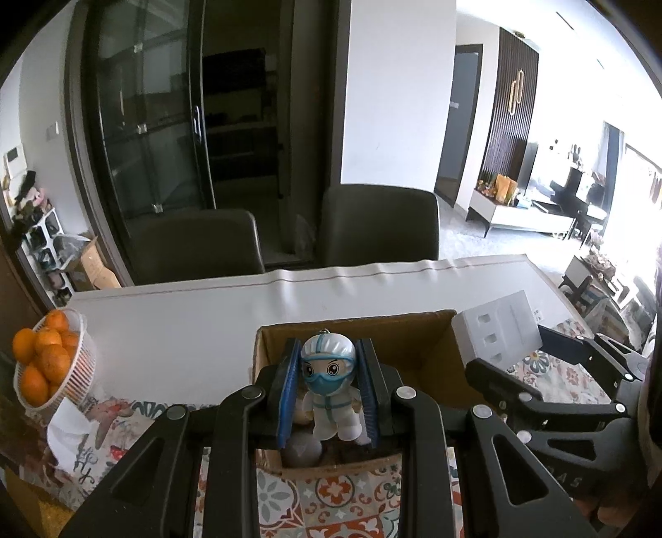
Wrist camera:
Given the point at (424,306) and the point at (472,151), return the one closer to the camera.
(1) the point at (424,306) (2) the point at (472,151)
Answer: (1)
is the point at (138,121) closer than 0.43 m to the camera
(1) Yes (2) No
Answer: (2)
From the camera, how far is the point at (391,216)?
(1) 0.73 m (2) 0.51 m
Answer: (1)
What is the distance between the point at (472,151) and the point at (478,118), measured point to point?
(1) 0.40 m (2) 0.85 m (3) 0.18 m
Answer: (1)
Is the distance from the camera to the point at (303,195) smaller than the distance from the camera to the point at (478,118)?
(1) Yes (2) No
Answer: (1)
What's the camera's distance to the point at (490,224)?
(1) 1.09 m (2) 2.16 m (3) 0.77 m (4) 1.53 m
Answer: (2)
What's the distance between the point at (391,216) and the point at (424,306)?
(1) 0.34 m (2) 0.53 m (3) 1.34 m (4) 0.85 m
Answer: (1)
